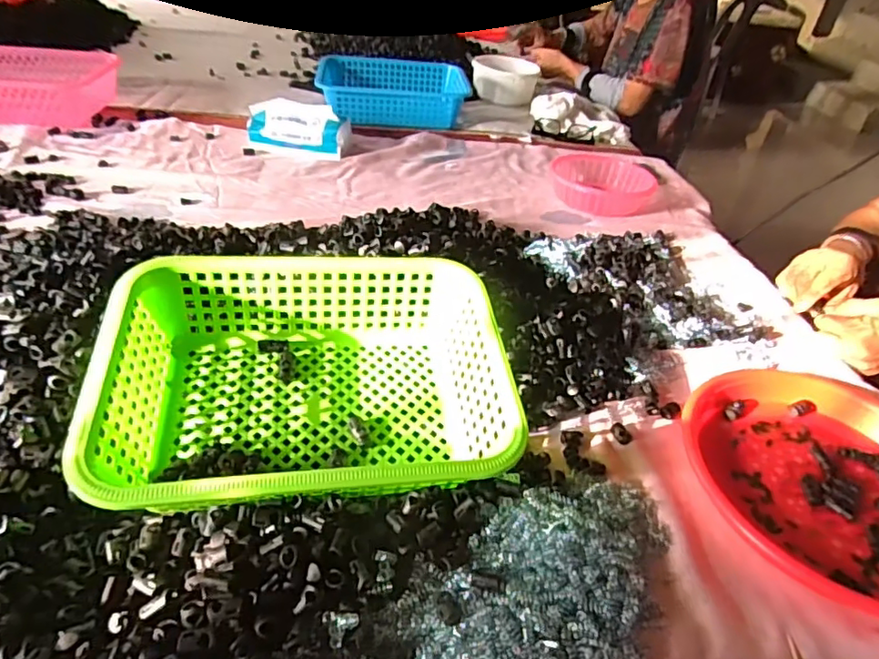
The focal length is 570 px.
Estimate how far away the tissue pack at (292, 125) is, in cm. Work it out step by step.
Opposite edges: (247, 121), (350, 136)
Physical size ≈ 17.8 cm
Size in the image = √((350 - 247)² + (136 - 121)²) = 104 px
Depth = focal length · physical size / size in the image = 570 · 17.8 / 104 = 97.6 cm
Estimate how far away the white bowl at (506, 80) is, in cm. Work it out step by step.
Opposite edges: (472, 76), (540, 76)
Physical size ≈ 16.6 cm
Size in the image = 540 - 472 = 68 px
Depth = focal length · physical size / size in the image = 570 · 16.6 / 68 = 139.1 cm
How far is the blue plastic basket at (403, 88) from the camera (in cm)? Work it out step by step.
Opposite edges: (314, 84), (472, 95)
Physical size ≈ 33.0 cm
Size in the image = √((472 - 314)² + (95 - 84)²) = 158 px
Depth = focal length · physical size / size in the image = 570 · 33.0 / 158 = 119.1 cm
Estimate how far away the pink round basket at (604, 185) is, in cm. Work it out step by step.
Opposite edges: (552, 181), (658, 189)
Physical size ≈ 18.2 cm
Size in the image = √((658 - 552)² + (189 - 181)²) = 106 px
Depth = focal length · physical size / size in the image = 570 · 18.2 / 106 = 97.9 cm
